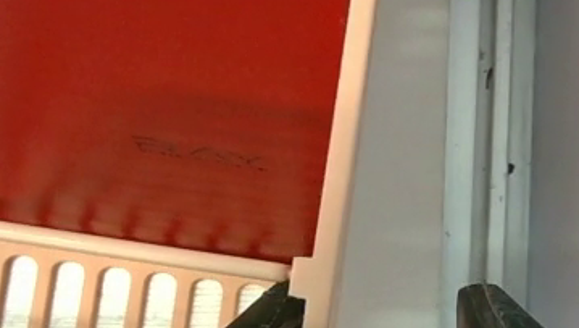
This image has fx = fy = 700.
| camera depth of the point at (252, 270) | 0.293 meters |
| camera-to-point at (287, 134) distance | 0.191 meters |
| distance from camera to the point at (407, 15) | 0.390 meters |
